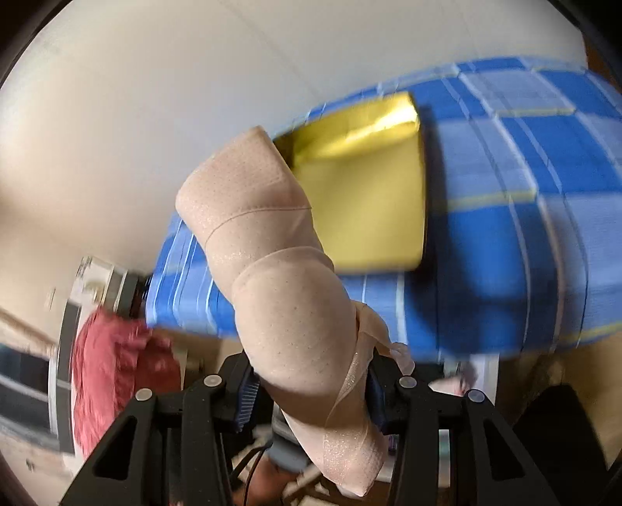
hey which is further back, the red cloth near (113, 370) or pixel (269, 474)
red cloth near (113, 370)
